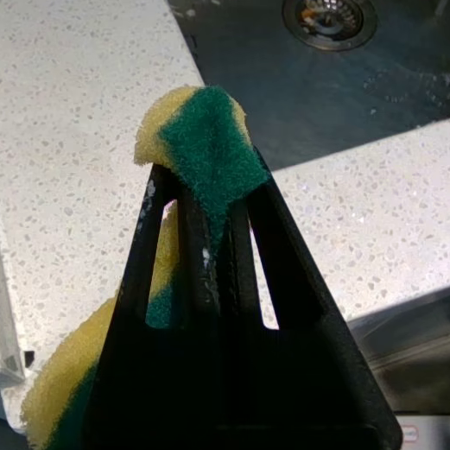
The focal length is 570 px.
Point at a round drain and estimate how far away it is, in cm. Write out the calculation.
Pixel: (331, 19)
Edges: (282, 15), (375, 15)
Apparent span = 375 - 282 = 93 px
Actual span ≈ 11.4 cm
Distance from the camera = focal length * actual span / apparent span = 570 * 11.4 / 93 = 69.9 cm
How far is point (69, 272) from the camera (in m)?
0.305
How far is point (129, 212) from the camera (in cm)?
32.3
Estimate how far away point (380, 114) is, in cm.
61.0
